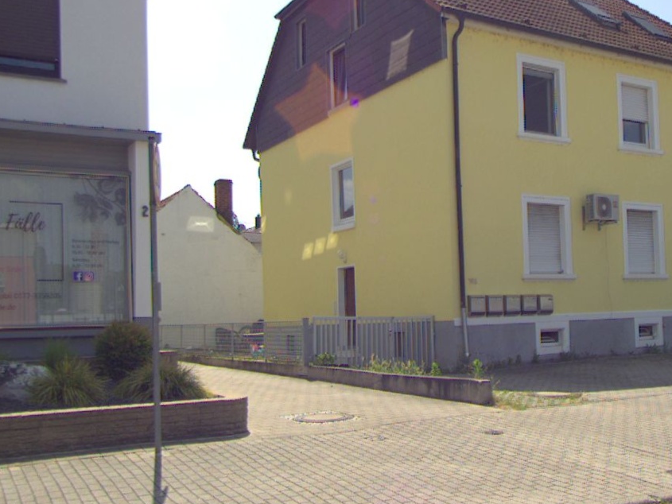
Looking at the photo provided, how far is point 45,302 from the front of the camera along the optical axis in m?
12.0

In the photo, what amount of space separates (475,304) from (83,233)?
7.96 meters

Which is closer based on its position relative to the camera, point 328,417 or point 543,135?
point 328,417

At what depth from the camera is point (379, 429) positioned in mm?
8258

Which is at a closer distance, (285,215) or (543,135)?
(543,135)

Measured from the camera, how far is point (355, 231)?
1953 centimetres

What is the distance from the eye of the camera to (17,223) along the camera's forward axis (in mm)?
11919

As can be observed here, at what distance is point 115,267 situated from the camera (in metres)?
12.5

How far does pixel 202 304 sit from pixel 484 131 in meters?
15.9

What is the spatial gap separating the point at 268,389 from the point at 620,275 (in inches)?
408

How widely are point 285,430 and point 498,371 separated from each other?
21.8 feet

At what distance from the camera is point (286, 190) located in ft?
75.9

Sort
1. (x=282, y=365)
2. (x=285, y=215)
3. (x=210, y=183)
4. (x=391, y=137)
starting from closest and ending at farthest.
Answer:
(x=282, y=365) < (x=391, y=137) < (x=285, y=215) < (x=210, y=183)

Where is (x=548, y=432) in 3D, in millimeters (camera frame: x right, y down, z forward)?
(2197, 1783, 7871)

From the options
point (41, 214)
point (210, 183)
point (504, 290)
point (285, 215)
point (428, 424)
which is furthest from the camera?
point (210, 183)

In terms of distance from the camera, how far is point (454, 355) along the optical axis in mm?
15932

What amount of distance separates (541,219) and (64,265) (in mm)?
10442

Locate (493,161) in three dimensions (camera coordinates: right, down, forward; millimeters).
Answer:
(3457, -1882, 16944)

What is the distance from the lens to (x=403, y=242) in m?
17.6

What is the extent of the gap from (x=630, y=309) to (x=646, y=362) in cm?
396

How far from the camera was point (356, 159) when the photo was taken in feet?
64.0

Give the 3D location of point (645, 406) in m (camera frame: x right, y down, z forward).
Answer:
(3.81, 1.83, 9.29)

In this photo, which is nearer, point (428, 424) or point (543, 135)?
point (428, 424)
